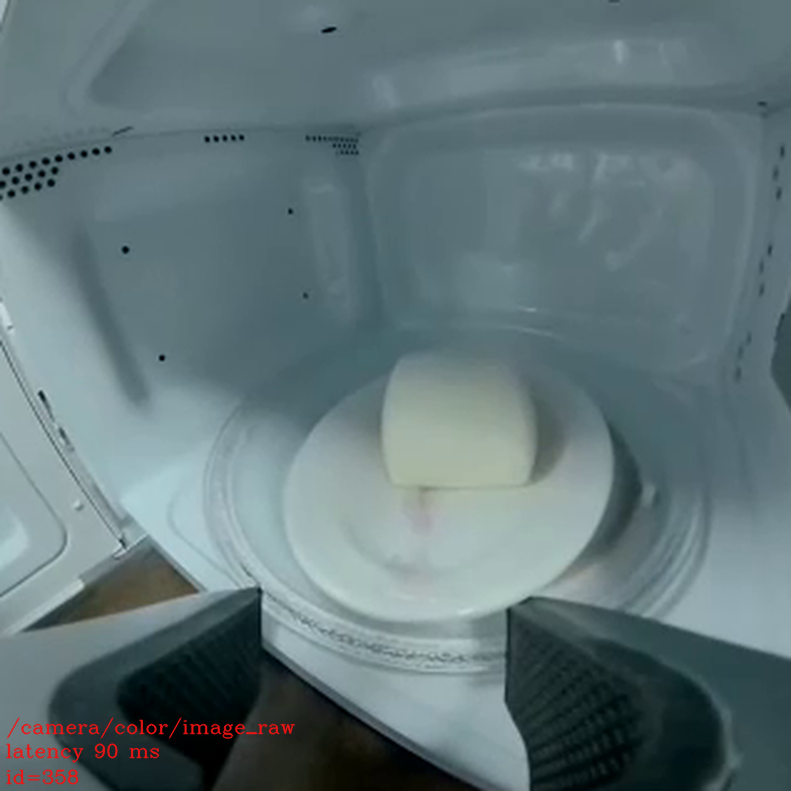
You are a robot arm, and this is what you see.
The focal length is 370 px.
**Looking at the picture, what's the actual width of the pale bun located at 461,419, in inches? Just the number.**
2.3

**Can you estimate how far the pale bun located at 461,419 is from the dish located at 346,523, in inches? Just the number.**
2.4

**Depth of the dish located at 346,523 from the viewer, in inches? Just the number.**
5.8

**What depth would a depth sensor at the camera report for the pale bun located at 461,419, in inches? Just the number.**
5.4

